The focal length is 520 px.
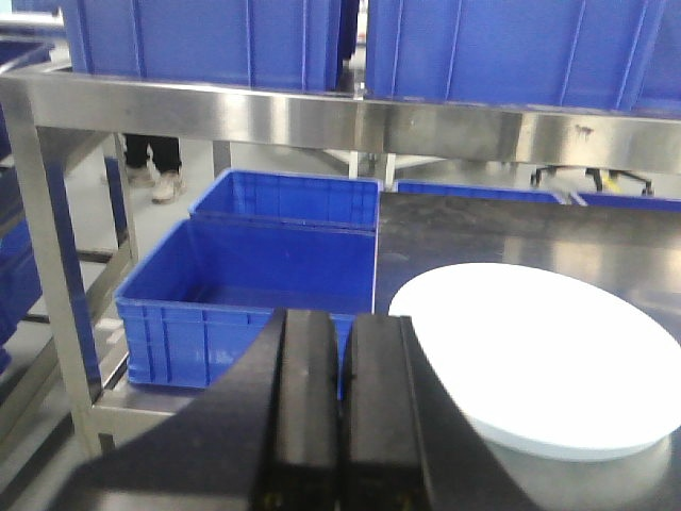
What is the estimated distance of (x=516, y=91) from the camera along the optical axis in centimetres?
59.9

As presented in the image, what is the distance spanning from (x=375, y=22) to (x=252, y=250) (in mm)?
651

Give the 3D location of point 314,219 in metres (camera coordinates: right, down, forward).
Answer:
(-0.039, -0.034, 1.289)

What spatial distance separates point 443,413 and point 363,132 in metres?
0.508

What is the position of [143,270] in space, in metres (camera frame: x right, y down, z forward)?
(-0.332, 0.066, 0.935)

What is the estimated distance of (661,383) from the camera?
29.5cm

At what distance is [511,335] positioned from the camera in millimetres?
341

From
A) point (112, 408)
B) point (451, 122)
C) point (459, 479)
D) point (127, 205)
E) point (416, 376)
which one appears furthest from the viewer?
point (127, 205)

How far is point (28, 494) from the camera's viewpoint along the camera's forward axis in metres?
1.114

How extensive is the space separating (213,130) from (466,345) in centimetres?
37.6

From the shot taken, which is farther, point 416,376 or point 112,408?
point 112,408

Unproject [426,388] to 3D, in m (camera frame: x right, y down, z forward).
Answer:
(0.016, 0.026, 0.088)

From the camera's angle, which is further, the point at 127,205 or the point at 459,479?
the point at 127,205

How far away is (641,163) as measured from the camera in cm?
55.6

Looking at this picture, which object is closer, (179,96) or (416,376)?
(416,376)

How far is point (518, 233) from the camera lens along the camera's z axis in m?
0.533

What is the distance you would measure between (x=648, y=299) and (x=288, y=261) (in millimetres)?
795

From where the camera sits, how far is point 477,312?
14.24 inches

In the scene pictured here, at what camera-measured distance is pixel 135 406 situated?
0.841m

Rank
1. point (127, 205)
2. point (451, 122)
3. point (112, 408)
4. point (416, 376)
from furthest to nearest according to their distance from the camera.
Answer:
point (127, 205) → point (112, 408) → point (451, 122) → point (416, 376)

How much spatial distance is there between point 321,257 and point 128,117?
614 millimetres

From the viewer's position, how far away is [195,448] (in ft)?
0.216

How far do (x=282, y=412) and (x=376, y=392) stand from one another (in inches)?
0.61
